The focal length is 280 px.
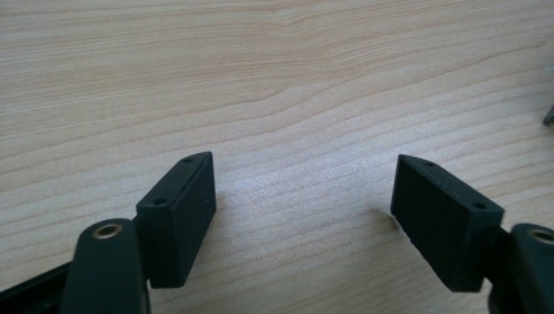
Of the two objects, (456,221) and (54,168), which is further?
(54,168)

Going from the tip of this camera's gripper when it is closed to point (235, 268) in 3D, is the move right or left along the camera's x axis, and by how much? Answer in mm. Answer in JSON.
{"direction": "left", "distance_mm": 24}

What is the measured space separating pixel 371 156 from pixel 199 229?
0.078 m

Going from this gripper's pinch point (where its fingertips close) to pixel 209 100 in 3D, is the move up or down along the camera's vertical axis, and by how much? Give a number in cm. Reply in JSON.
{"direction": "up", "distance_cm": 3.4}

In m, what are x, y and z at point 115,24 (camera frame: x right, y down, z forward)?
(-0.090, -0.074, 0.156)

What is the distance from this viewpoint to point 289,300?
0.094 m

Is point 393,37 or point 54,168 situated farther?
point 393,37

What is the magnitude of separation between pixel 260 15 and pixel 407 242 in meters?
0.142

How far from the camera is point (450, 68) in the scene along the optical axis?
0.149 metres

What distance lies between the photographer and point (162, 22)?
0.520 ft

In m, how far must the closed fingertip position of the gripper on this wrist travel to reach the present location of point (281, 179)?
0.008

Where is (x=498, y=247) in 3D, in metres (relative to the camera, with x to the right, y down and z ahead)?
(0.048, 0.020, 0.061)

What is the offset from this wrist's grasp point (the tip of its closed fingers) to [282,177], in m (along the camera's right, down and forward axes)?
(-0.007, 0.001, 0.002)

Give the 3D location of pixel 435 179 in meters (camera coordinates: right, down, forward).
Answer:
(0.042, 0.006, 0.075)

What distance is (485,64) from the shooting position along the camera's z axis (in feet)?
0.498

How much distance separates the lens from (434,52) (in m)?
0.155

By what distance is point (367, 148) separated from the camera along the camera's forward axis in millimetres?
124

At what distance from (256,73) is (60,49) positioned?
103 millimetres

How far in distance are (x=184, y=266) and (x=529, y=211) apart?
0.130 m

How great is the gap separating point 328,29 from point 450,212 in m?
0.128

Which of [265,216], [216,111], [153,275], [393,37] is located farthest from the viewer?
[393,37]

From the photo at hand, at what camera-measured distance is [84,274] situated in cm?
5.1

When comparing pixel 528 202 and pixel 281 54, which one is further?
pixel 281 54

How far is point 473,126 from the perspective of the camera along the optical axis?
131mm

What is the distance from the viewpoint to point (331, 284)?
0.097 m

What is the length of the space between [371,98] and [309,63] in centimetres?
3.7

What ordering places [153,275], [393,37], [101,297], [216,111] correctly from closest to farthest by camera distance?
[101,297] → [153,275] → [216,111] → [393,37]
